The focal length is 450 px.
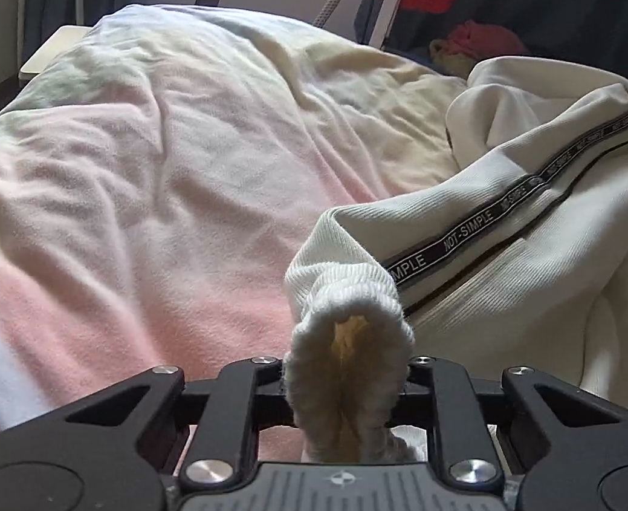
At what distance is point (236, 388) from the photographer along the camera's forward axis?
3.56 inches

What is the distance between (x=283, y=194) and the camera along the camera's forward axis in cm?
27.5

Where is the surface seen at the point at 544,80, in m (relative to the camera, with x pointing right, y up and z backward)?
(0.227, 0.172, -0.380)

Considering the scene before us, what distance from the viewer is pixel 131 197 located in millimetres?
236

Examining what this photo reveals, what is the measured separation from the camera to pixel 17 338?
0.505ft

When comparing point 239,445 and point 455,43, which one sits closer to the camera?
point 239,445

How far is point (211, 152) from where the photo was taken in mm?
279

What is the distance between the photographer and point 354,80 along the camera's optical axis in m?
0.444

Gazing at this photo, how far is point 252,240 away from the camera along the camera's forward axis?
24.3 centimetres

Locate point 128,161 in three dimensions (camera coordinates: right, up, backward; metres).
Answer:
(-0.114, 0.056, -0.254)

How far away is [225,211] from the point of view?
250 mm

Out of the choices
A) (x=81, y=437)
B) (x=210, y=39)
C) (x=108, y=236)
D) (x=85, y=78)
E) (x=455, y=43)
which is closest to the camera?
(x=81, y=437)

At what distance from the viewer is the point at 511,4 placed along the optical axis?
1.281 metres

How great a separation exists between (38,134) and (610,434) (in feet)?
1.049

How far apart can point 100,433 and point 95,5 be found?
1.794 m

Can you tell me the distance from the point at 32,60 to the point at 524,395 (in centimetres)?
114.9

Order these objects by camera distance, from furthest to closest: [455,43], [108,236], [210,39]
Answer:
[455,43], [210,39], [108,236]

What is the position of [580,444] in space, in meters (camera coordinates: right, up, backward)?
(0.043, -0.032, -0.060)

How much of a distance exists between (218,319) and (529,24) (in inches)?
63.92

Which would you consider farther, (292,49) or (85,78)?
(292,49)

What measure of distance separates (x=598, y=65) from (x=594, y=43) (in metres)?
0.090

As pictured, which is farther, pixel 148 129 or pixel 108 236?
pixel 148 129

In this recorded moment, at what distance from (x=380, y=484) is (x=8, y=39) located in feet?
6.508
